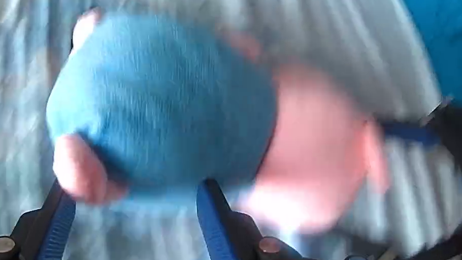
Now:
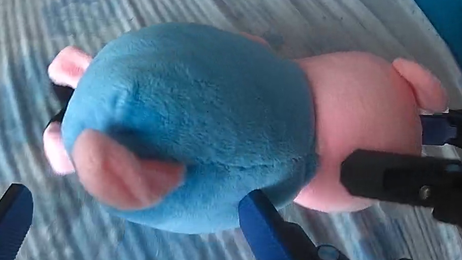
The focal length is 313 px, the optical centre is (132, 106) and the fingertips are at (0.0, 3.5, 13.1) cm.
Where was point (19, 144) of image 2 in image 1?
[39, 46]
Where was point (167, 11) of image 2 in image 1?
out of view
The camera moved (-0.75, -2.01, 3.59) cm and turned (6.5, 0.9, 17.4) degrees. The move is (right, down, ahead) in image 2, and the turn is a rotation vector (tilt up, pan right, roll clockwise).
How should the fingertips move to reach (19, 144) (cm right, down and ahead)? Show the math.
Match in image 1: (39, 46)
Lens distortion: too large to triangulate
Depth by eye ≈ 18.8 cm
Right of the camera ≈ -7.1 cm
Down from the camera ≈ 2.4 cm
From the fingertips = (right, down, depth) − fingertips = (-7.1, 2.4, 18.8) − (0.0, 3.5, 13.1) = (-7.1, -1.1, 5.7) cm
Is that point where the fingertips would close? no
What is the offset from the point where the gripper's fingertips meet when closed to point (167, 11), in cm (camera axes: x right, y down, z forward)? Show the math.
Match in image 1: out of view, so can't triangulate
Depth by eye ≈ 24.9 cm
Right of the camera ≈ 2.9 cm
Down from the camera ≈ -7.8 cm
From the fingertips = (right, down, depth) − fingertips = (2.9, -7.8, 24.9) − (0.0, 3.5, 13.1) = (2.9, -11.3, 11.8) cm
Is that point where the fingertips would close? no
